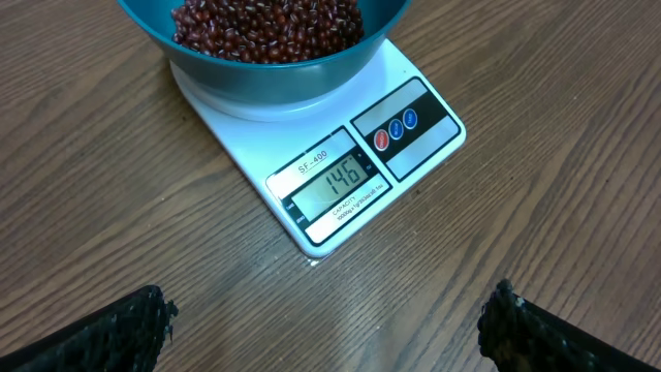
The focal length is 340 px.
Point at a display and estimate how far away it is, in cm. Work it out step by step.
Position in the image: (345, 175)
Edge pixels: (301, 209), (359, 164)
Span in pixels = sqrt((359 - 301)**2 + (209 - 164)**2) = 73 px
True span ~ 5.1 cm
Depth = focal length * true span / span in pixels = 340 * 5.1 / 73 = 23.8 cm
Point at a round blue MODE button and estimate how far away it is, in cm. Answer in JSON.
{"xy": [409, 114], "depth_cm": 24.6}
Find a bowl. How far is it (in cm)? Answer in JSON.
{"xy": [255, 84], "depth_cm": 16.9}
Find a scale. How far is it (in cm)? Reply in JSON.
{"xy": [332, 153], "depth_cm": 22.9}
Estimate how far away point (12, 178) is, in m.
0.223
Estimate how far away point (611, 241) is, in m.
0.250
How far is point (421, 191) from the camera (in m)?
0.248
